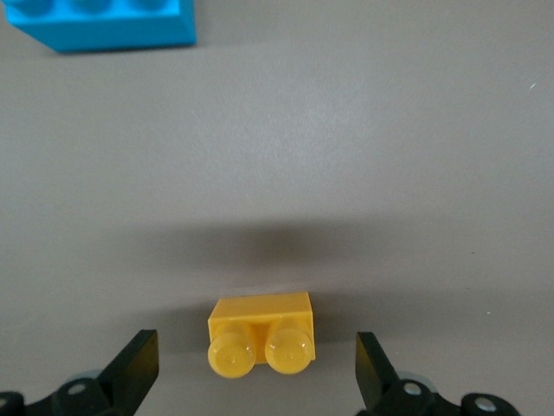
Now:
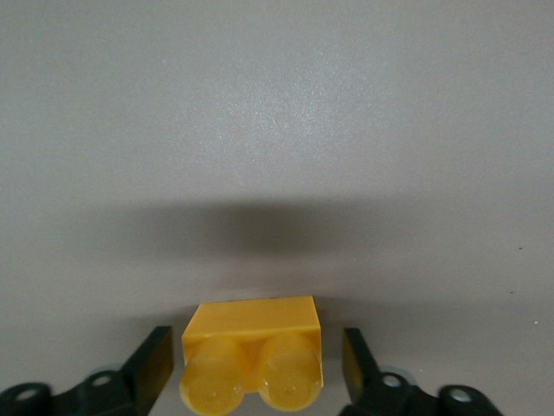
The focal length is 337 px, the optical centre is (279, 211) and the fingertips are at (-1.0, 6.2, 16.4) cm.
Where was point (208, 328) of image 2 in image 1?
[226, 314]
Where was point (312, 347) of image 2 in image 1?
[306, 327]
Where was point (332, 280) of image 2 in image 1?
[324, 279]
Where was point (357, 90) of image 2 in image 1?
[340, 131]
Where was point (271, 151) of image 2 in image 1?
[274, 179]
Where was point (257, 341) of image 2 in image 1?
[265, 323]
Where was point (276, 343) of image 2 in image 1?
[279, 324]
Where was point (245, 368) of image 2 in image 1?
[255, 342]
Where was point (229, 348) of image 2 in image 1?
[243, 328]
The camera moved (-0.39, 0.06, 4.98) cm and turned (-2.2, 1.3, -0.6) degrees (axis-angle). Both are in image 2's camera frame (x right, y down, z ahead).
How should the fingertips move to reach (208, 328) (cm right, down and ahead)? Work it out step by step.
Match in image 1: (226, 314)
Lens distortion: small
Without the rotation = (226, 314) rotated by (2.2, -1.3, 0.6) degrees = (218, 300)
Parallax in y = 300 - 328 = -28 px
Pixels from centre = 300 - 211 = 89 px
Depth = (focal length * move down - pixels from centre * move ahead) / parallax = (337 * 0.06 - 89 * 4.98) / (-28) = (20.22 - 443.22) / (-28) = -423 / (-28) = 15.1 cm
Right of the camera = (x - centre x) * depth / focal length = (208 - 279) * 15.1 / 337 = -3.2 cm
Down from the camera = (y - centre y) * depth / focal length = (328 - 211) * 15.1 / 337 = 5.2 cm
From the fingertips = (right, down, depth) - fingertips = (-3.2, 5.2, 15.1) - (-1.0, 6.2, 16.4) = (-2.2, -1.0, -1.3) cm
If I closed now, would that point be between the fingertips? maybe
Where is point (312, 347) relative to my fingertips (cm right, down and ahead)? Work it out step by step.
Match in image 1: (306, 327)
Lens distortion: small
Without the rotation = (306, 327) rotated by (2.2, -1.3, 0.6) degrees = (297, 313)
Parallax in y = 313 - 347 = -34 px
Pixels from centre = 313 - 211 = 102 px
Depth = (focal length * move down - pixels from centre * move ahead) / parallax = (337 * 0.06 - 102 * 4.98) / (-34) = (20.22 - 507.96) / (-34) = -487.74 / (-34) = 14.3 cm
Right of the camera = (x - centre x) * depth / focal length = (312 - 279) * 14.3 / 337 = 1.4 cm
Down from the camera = (y - centre y) * depth / focal length = (347 - 211) * 14.3 / 337 = 5.8 cm
From the fingertips = (right, down, depth) - fingertips = (1.4, 5.8, 14.3) - (-1.0, 6.2, 16.4) = (2.4, -0.4, -2.1) cm
If I closed now, would that point be between the fingertips? maybe
